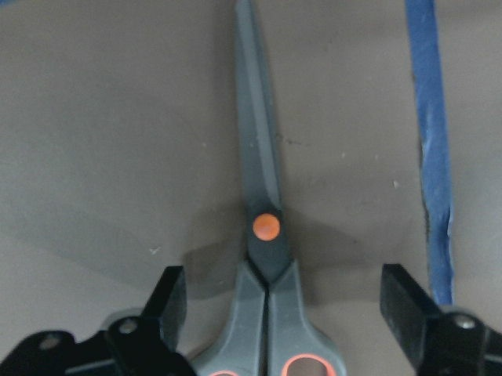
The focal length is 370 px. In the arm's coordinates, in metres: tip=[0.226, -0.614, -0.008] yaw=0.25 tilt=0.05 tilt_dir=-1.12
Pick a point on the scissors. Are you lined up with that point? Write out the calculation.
Scissors: pixel (269, 333)
Spot straight below the gripper: (283, 275)
Offset right in the image ~ -0.006 m
Offset up in the image ~ -0.013 m
Image right, in the arm's axes = (cos(yaw), sin(yaw)) = (cos(0.25), sin(0.25)) = (0.969, 0.247)
Image up, in the arm's axes = (-sin(yaw), cos(yaw)) = (-0.247, 0.969)
Move = offset right * image right + offset up * image up = -0.006 * (0.969, 0.247) + (-0.013) * (-0.247, 0.969) = (-0.003, -0.014) m
New position = tip + move = (0.226, -0.614) + (-0.003, -0.014) = (0.223, -0.628) m
Length of the move = sqrt((-0.003)**2 + (-0.014)**2) = 0.014 m
Lined up (within 0.02 m)? 0.014 < 0.02, so yes
